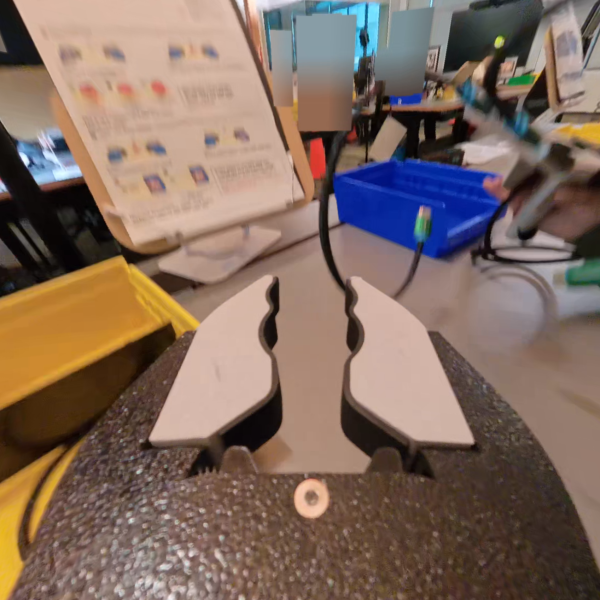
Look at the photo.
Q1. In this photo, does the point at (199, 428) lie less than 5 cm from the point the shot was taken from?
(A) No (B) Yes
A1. (A)

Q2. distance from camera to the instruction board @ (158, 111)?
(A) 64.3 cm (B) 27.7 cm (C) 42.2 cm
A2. (C)

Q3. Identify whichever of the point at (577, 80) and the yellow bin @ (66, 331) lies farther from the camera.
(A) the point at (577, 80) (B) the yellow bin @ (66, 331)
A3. (A)

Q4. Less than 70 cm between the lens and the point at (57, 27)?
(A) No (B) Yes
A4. (B)

